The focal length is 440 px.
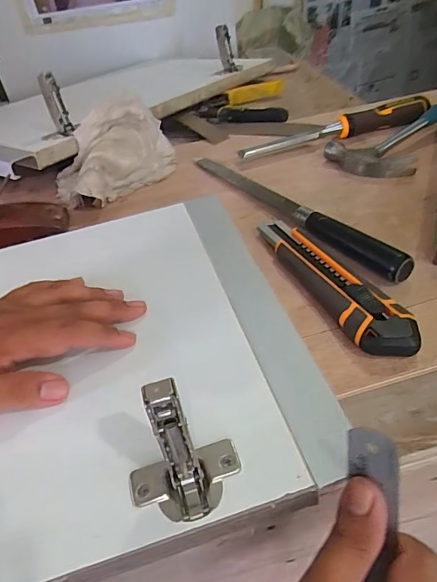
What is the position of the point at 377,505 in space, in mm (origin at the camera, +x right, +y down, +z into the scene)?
(80, 108, 220)

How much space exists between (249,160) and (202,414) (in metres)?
0.380

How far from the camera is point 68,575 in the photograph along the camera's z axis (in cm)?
21.8

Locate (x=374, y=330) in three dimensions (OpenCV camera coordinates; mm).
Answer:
(110, 28, 312)

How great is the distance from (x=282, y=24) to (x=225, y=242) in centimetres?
111.9

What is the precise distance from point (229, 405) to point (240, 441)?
0.086ft

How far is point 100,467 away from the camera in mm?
256

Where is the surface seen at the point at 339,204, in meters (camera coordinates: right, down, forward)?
(0.131, -0.094, 0.475)

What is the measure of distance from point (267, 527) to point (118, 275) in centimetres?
23.0

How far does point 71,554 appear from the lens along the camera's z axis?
223mm

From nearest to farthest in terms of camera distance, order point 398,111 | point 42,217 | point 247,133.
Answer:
point 42,217 < point 398,111 < point 247,133

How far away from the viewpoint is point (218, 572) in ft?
1.094

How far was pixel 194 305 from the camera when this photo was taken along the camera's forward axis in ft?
1.140

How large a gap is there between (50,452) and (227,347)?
5.18 inches

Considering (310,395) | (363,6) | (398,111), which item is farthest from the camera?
(363,6)

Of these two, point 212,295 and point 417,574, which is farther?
point 212,295

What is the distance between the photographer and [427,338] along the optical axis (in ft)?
1.047

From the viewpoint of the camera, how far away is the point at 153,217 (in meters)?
0.456

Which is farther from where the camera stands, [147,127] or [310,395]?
[147,127]

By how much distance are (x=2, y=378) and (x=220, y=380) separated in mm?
140

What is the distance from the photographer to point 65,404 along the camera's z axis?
0.952 ft

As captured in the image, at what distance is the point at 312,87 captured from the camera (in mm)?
802

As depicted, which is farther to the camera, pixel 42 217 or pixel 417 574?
pixel 42 217
